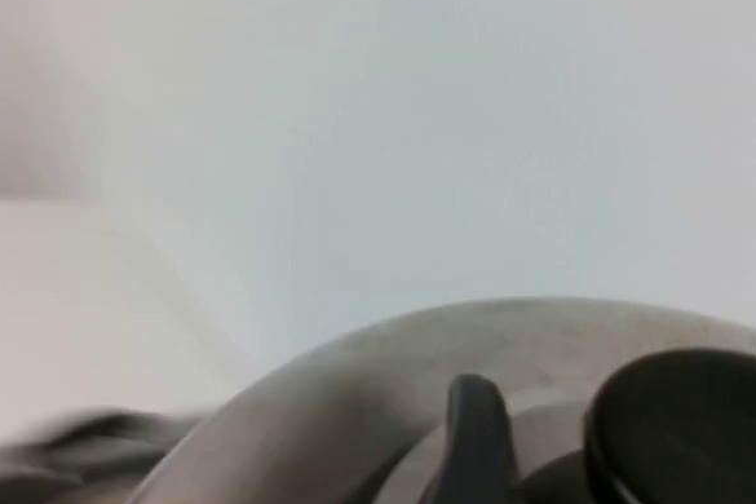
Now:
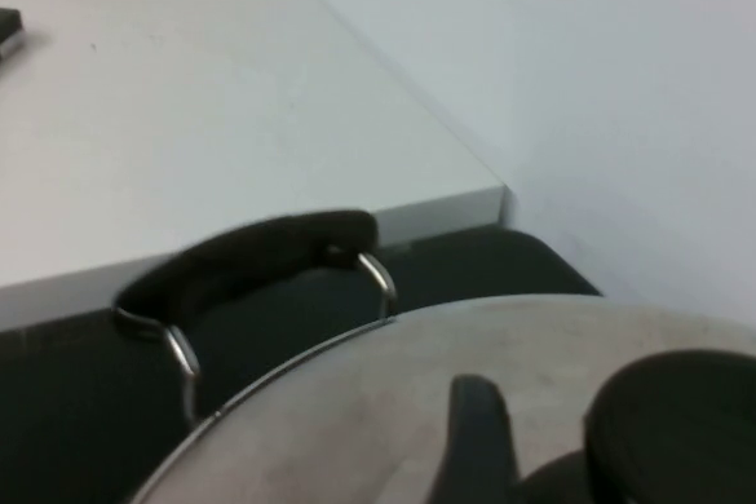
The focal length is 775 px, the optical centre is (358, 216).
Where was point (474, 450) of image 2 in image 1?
on the gripper
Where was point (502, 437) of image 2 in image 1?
on the gripper
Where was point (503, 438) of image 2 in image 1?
on the gripper
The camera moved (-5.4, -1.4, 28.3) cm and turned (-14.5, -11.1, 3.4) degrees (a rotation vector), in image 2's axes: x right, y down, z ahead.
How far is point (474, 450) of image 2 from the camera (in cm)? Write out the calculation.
Same point in image 1: it moves with the camera, so can't triangulate
Depth ≈ 9.3 cm
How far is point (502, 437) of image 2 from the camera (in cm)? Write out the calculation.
Same point in image 1: it moves with the camera, so can't triangulate
Depth ≈ 9.7 cm
